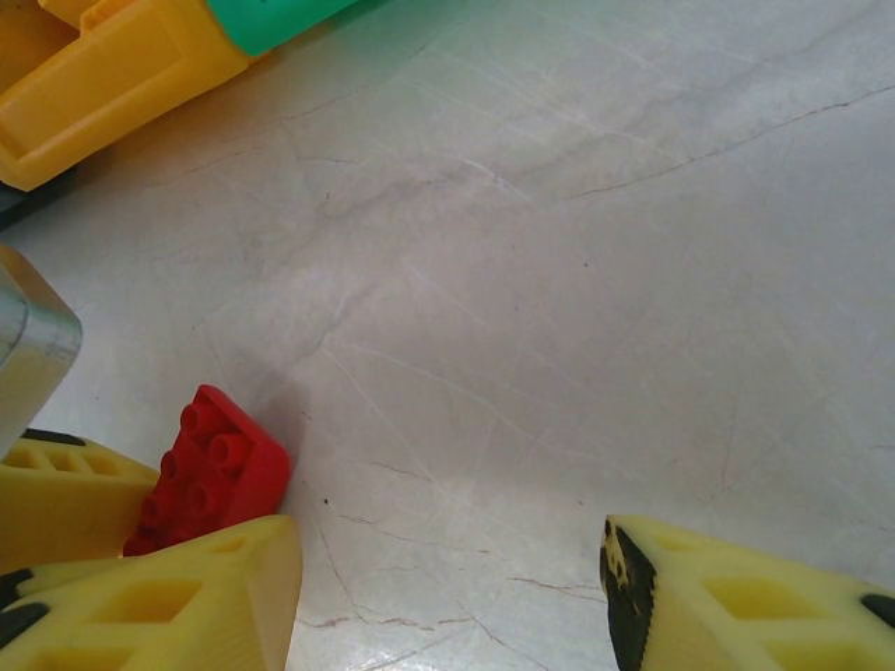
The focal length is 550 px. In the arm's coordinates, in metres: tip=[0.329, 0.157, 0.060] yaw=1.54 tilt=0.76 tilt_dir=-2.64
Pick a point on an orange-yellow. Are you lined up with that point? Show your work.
Orange-yellow: at (112, 70)
Going straight down, the gripper lands at: (535, 509)
Gap right in the image ≈ -0.119 m
Gap up in the image ≈ 0.133 m
Image right, in the arm's axes = (cos(yaw), sin(yaw)) = (cos(1.54), sin(1.54)) = (0.031, 1.000)
Image up, in the arm's axes = (-sin(yaw), cos(yaw)) = (-1.000, 0.031)
Move = gap right × image right + gap up × image up = -0.119 × (0.031, 1.000) + 0.133 × (-1.000, 0.031) = (-0.137, -0.115) m
Goal = tip + move = (0.329, 0.157) + (-0.137, -0.115) = (0.192, 0.042) m
Distance to move = √((-0.137)² + (-0.115)²) = 0.179 m
Lined up (within 0.02 m)? 0.179 ≥ 0.02, so no
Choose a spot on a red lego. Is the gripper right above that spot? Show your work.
Red lego: at (210, 469)
Going straight down, the gripper lands at: (535, 509)
Gap right in the image ≈ -0.089 m
Gap up in the image ≈ 0.009 m
Image right, in the arm's axes = (cos(yaw), sin(yaw)) = (cos(1.54), sin(1.54)) = (0.031, 1.000)
Image up, in the arm's axes = (-sin(yaw), cos(yaw)) = (-1.000, 0.031)
Move = gap right × image right + gap up × image up = -0.089 × (0.031, 1.000) + 0.009 × (-1.000, 0.031) = (-0.012, -0.089) m
Goal = tip + move = (0.329, 0.157) + (-0.012, -0.089) = (0.317, 0.068) m
Distance to move = √((-0.012)² + (-0.089)²) = 0.090 m
Lined up (within 0.02 m)? 0.090 ≥ 0.02, so no
